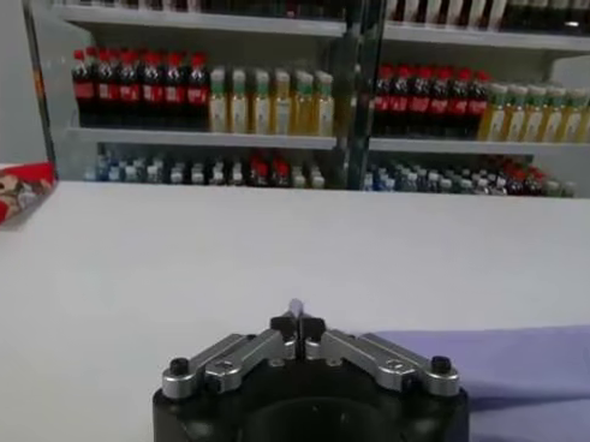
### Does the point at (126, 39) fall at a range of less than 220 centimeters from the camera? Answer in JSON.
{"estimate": true}

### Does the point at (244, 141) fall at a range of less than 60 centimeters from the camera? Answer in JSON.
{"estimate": false}

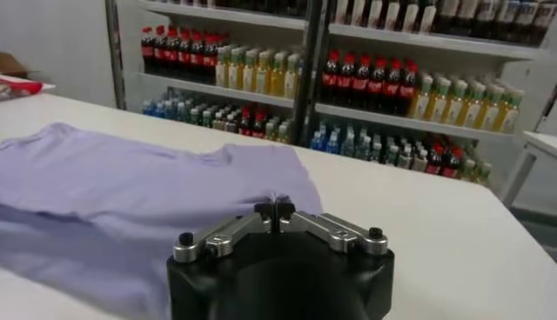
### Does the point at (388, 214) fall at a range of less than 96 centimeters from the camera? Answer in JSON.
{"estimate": true}

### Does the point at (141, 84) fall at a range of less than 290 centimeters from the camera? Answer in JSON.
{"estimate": true}

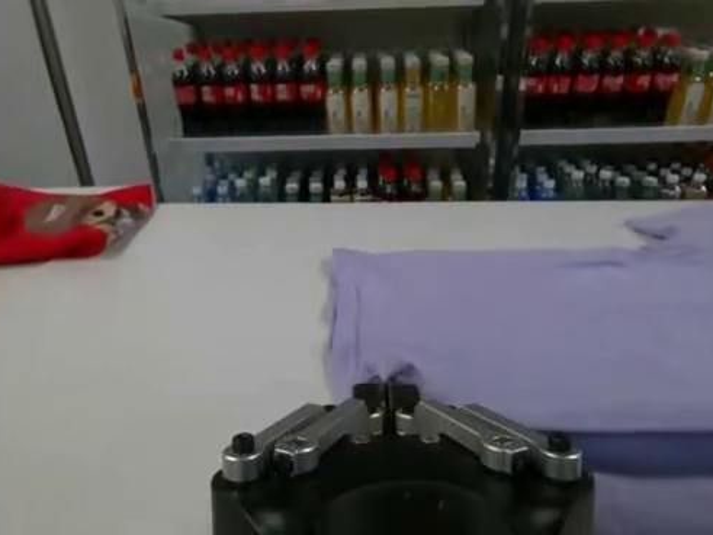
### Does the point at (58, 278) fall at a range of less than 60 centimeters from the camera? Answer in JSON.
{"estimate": true}

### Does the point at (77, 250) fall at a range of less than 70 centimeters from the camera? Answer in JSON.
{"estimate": true}

